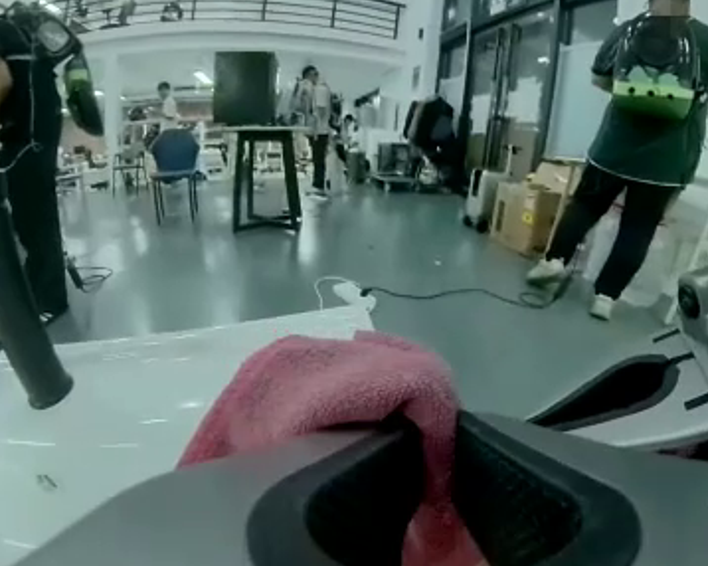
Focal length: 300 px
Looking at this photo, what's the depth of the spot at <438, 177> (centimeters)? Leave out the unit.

416.8

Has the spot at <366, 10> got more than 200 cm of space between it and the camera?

yes

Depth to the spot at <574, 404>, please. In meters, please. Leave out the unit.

0.130

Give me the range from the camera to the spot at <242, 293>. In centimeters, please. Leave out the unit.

145.5

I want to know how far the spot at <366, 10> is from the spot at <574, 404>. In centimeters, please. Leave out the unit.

627.1

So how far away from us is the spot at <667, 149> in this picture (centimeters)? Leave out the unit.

70.4

